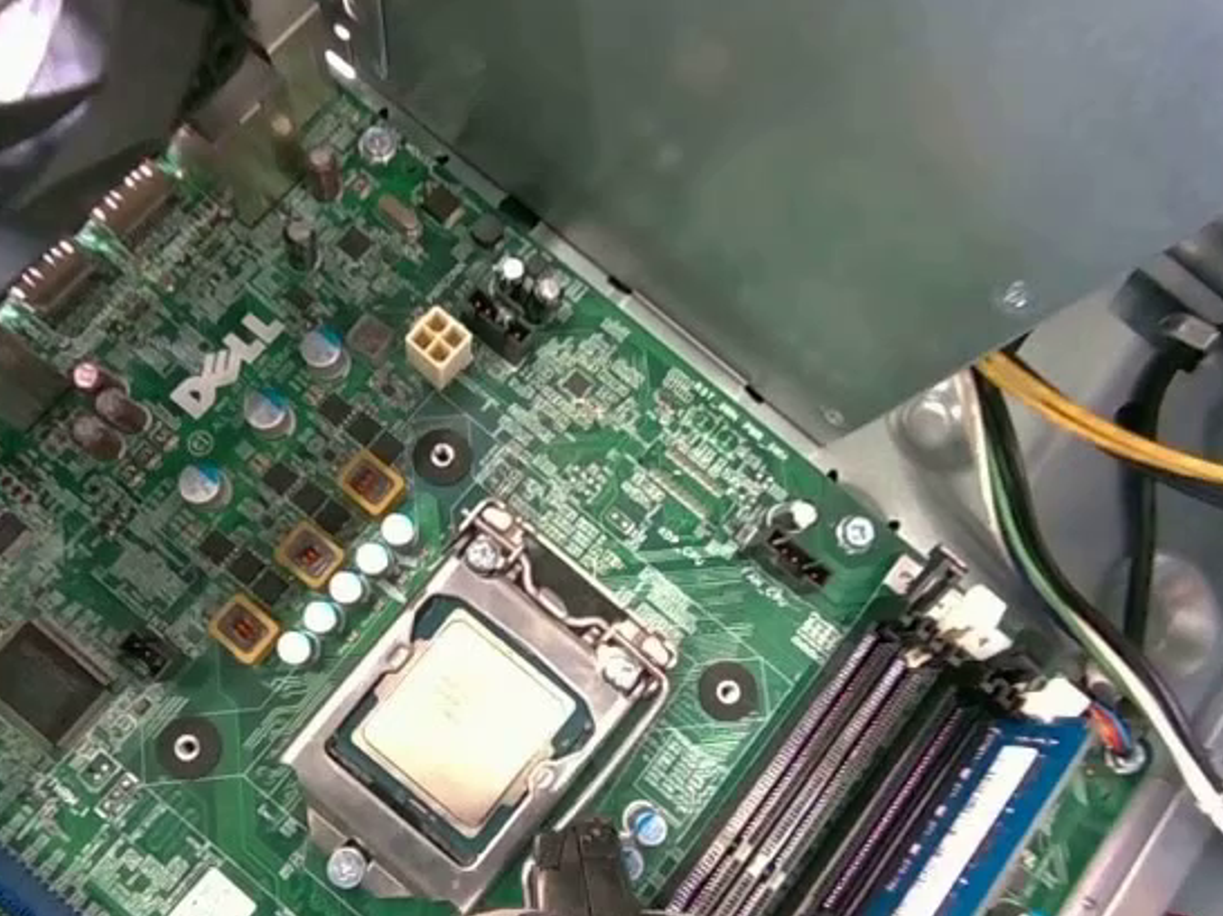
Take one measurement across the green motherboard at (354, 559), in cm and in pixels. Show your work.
Real size ≈ 16.0 cm
Endpoints: (78, 910), (577, 277)
Size in pixels = √((577 - 78)² + (910 - 277)²) = 806 px
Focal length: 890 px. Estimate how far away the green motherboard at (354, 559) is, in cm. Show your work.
Distance = focal length × real size / size in pixels = 890 × 16.0 / 806 = 17.7 cm
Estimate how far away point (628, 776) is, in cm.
17.7
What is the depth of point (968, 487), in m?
0.20
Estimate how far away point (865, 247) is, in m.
0.14
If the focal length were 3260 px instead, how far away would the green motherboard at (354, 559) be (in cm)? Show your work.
Distance = focal length × real size / size in pixels = 3260 × 16.0 / 806 = 64.7 cm
